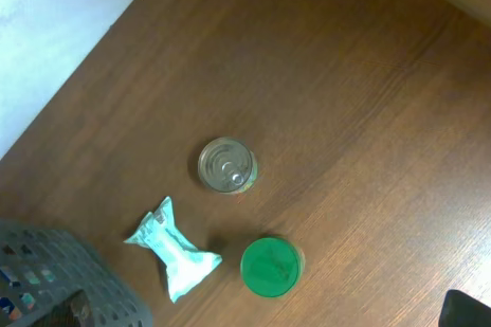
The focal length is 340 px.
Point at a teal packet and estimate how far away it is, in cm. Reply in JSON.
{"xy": [192, 262], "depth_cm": 44.3}
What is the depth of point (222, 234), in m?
0.477
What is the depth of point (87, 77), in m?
0.548
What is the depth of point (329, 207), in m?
0.457
